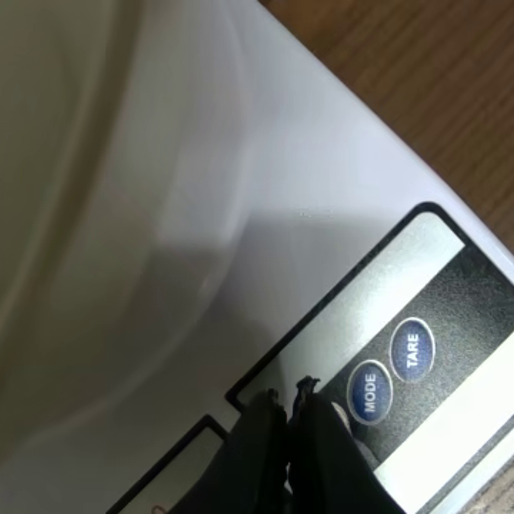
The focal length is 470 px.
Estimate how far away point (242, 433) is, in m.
0.073
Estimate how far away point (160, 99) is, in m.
0.106
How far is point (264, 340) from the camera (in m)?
0.109
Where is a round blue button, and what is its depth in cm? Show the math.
Location: (410, 340)
Edges: (412, 317), (412, 380)
Span in pixels = 380 − 317 = 63 px
True span ≈ 1.5 cm
Distance from the camera = focal length × true span ÷ span in pixels = 470 × 1.5 ÷ 63 = 11.2 cm
